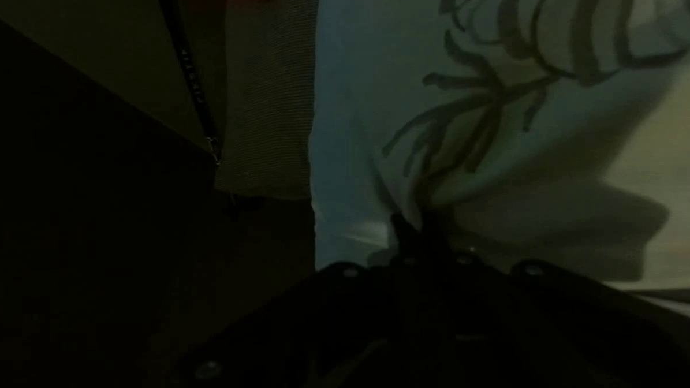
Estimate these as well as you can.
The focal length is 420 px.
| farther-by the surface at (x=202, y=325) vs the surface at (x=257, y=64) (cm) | 26.3 |
